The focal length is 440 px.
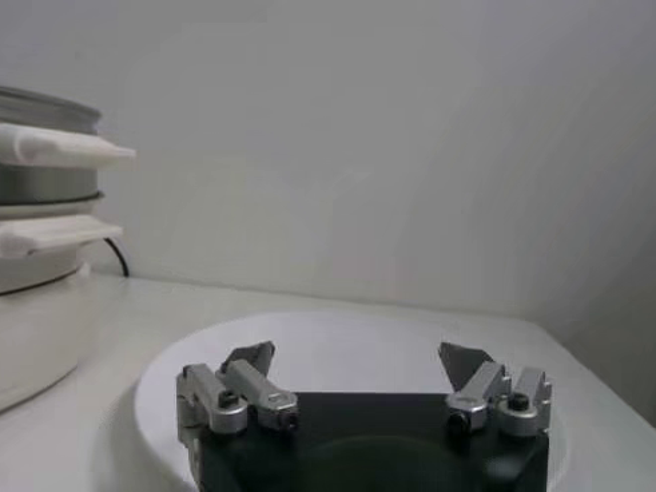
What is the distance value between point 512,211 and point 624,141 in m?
0.17

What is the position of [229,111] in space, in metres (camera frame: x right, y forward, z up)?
(-0.141, 0.627, 0.191)

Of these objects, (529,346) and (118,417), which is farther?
(529,346)

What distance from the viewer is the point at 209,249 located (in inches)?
25.80

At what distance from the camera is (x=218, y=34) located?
0.61 metres

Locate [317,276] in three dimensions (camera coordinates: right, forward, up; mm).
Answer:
(-15, 647, -44)

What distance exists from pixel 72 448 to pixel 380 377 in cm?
24.9

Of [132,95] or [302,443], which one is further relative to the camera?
[132,95]

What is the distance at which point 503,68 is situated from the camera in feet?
1.88

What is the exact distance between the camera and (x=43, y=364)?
32.2 cm

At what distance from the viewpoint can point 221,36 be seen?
1.992 ft

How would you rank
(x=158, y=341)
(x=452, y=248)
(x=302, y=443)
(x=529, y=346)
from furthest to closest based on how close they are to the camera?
1. (x=452, y=248)
2. (x=529, y=346)
3. (x=158, y=341)
4. (x=302, y=443)

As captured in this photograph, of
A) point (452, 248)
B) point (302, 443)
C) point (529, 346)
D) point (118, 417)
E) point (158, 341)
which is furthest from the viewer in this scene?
point (452, 248)

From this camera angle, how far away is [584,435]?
341 millimetres

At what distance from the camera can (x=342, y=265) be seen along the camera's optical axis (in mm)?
640

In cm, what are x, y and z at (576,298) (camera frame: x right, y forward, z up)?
(35.9, 62.0, -7.6)

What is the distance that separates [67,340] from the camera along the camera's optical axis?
345 millimetres

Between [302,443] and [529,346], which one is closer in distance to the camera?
[302,443]

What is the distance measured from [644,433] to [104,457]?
40.8cm

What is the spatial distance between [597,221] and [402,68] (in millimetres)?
343

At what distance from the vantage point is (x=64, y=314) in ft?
1.11

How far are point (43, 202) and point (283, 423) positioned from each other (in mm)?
258

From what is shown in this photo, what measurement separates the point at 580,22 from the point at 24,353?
2.277 ft
